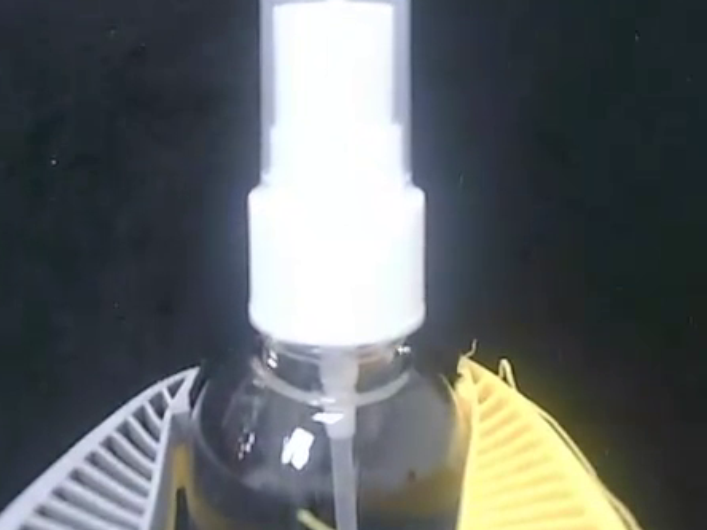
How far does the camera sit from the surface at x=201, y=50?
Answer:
Depth: 27 cm.
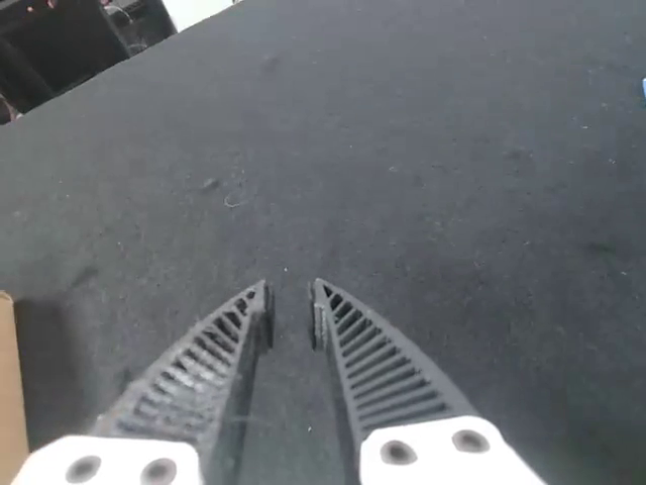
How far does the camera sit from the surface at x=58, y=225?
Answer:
Depth: 29 cm.
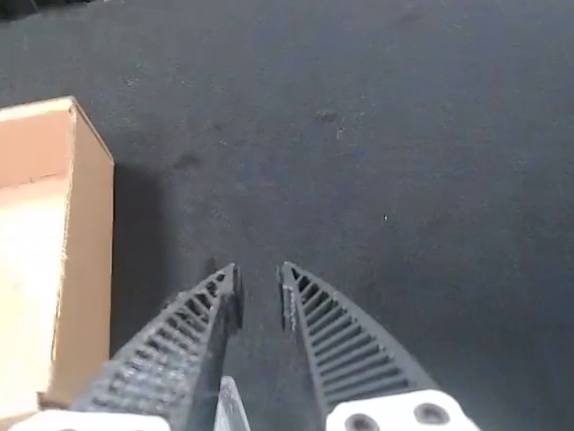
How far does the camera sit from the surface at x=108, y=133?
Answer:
Depth: 28 cm.
